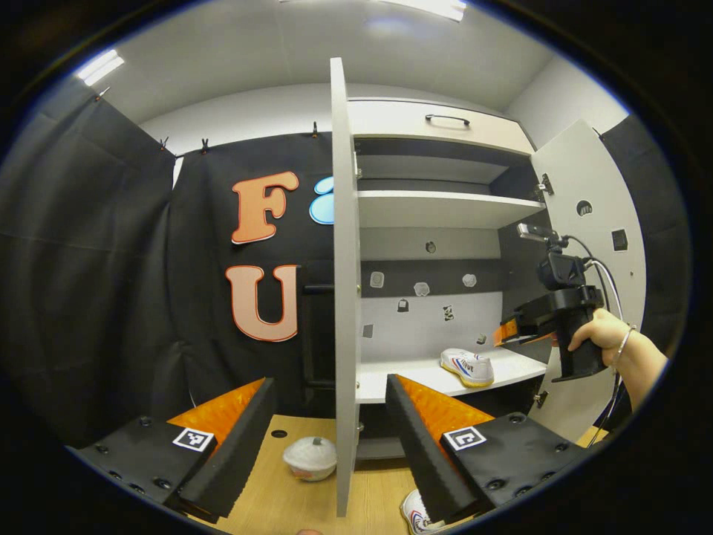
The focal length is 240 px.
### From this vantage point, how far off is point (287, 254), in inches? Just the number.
32.3

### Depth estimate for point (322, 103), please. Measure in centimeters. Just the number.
127.6

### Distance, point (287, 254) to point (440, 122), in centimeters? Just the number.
67.8

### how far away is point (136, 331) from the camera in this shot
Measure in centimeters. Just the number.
53.5

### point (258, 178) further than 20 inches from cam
yes

